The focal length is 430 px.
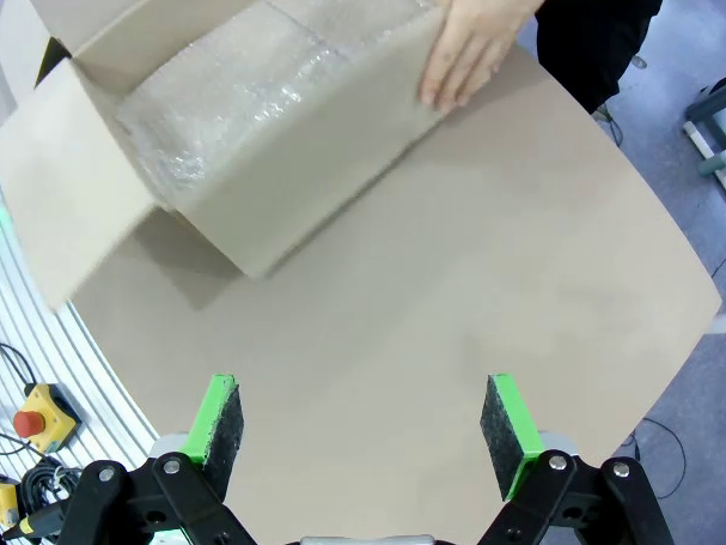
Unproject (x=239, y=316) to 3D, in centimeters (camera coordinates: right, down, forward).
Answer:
(-12.1, 4.3, 41.4)

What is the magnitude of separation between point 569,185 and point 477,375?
0.757 ft

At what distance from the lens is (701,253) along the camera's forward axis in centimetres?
127.9

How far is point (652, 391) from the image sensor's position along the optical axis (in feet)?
1.326

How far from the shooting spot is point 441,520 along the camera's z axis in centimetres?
38.8

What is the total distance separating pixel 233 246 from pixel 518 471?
31.6 centimetres

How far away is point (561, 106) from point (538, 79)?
0.137 ft

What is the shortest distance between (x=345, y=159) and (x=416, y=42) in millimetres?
126

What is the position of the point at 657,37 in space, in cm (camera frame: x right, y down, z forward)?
(130.2, -105.4, 140.3)

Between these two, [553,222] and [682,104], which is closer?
[553,222]

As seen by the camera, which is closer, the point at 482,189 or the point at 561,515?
the point at 561,515

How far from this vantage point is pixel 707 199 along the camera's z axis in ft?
4.285

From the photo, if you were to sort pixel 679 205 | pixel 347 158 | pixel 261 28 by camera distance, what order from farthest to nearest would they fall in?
pixel 679 205 → pixel 261 28 → pixel 347 158

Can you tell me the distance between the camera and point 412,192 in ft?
1.417

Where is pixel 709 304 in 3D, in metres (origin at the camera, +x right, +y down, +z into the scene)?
(0.435, 0.038, 0.418)

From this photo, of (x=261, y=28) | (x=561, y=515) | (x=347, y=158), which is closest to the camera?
(x=561, y=515)

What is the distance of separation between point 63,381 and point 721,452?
2.036 meters

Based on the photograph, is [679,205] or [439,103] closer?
[439,103]

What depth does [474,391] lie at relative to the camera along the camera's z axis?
40.6 centimetres

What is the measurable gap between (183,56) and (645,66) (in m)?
1.764

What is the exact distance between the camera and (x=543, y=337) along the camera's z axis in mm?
412

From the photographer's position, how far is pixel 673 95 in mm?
1365

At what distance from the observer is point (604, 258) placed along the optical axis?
42.4cm
